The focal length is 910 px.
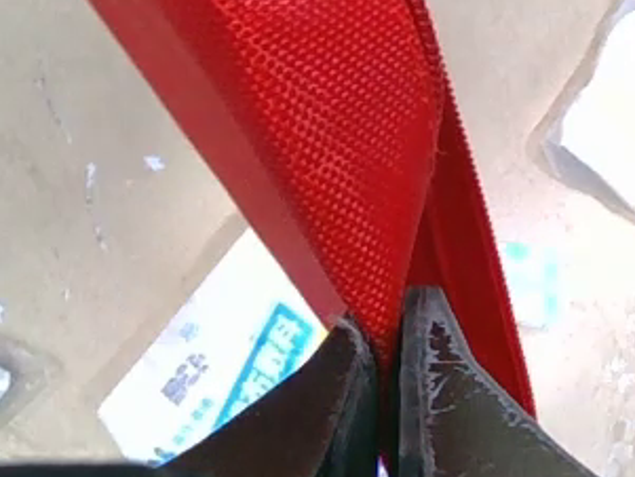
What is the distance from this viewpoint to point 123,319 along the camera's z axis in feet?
1.089

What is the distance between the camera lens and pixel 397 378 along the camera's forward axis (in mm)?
112

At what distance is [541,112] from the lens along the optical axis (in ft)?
1.211

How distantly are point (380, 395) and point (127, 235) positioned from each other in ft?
0.775

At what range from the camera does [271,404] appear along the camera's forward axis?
101 mm

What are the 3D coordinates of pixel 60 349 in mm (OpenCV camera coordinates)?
(-85, 36, 327)

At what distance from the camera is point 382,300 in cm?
11.8

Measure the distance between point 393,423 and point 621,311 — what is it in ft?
0.965

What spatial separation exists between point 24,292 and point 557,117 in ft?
0.702

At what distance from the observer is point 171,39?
105 mm

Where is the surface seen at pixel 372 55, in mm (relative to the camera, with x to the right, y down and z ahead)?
(7, -22, 106)

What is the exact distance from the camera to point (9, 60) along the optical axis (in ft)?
1.073

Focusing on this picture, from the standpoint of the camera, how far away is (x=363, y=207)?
0.367 feet

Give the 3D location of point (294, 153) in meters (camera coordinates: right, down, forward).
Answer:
(-0.002, -0.010, 0.105)

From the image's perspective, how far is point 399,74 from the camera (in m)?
0.109

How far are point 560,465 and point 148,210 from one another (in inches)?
10.58

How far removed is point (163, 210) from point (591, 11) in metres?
0.198

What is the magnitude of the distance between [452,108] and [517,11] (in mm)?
269
